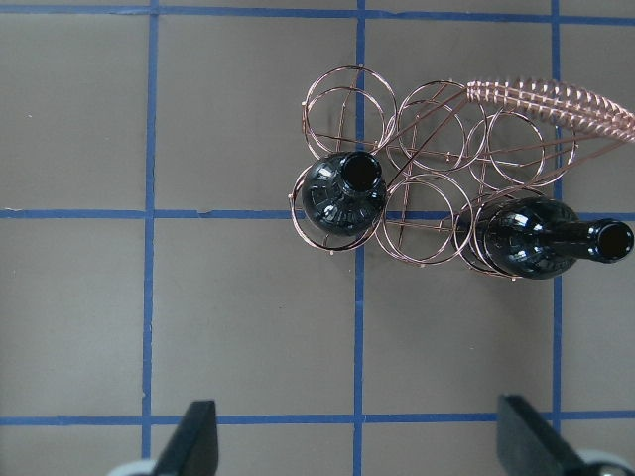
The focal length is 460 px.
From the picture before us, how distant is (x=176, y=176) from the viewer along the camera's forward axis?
1.741ft

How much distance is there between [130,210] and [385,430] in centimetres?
39.2

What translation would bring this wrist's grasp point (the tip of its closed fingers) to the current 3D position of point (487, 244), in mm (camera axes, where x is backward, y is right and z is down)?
(-257, 138, -52)

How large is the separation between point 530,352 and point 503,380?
4.6cm

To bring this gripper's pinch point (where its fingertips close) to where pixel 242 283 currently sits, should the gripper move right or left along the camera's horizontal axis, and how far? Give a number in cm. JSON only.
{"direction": "left", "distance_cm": 10.5}

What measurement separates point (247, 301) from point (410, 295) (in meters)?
0.190

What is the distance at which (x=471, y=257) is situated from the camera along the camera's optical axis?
48.3 cm

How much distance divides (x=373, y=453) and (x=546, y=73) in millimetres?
496

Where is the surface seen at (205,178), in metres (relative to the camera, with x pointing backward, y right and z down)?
(-0.532, -0.136, -0.065)

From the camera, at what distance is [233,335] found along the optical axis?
1.743 feet

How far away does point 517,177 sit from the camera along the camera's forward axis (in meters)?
0.546

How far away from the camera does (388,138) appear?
1.516 feet

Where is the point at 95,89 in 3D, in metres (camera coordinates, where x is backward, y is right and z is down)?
(-0.528, -0.263, -0.168)

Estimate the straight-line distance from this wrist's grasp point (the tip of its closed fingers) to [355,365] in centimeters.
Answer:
38.8

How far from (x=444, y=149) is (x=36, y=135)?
47.4cm

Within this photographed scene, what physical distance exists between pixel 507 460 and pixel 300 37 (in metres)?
0.507

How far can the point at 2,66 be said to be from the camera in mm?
524

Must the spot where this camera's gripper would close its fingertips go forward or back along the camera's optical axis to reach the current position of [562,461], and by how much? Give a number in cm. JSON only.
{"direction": "back", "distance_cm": 5.0}

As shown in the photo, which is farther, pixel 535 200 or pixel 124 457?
pixel 124 457

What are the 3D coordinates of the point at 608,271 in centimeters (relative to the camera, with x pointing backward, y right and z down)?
(-54.9, 34.3, 4.3)

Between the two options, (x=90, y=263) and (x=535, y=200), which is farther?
(x=90, y=263)

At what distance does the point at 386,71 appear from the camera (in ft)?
1.779

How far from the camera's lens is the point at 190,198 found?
53.1cm

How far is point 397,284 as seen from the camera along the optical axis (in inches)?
21.21

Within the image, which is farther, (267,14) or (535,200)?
(267,14)
